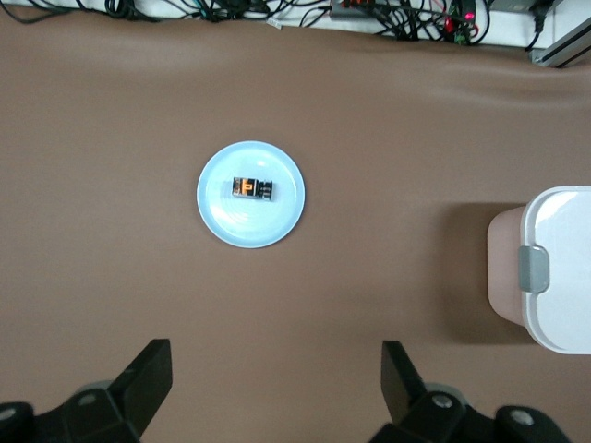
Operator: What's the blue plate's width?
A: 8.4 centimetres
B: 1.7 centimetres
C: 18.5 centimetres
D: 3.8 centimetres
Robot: C
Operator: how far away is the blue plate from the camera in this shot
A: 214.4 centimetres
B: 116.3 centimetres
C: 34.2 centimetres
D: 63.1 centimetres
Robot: D
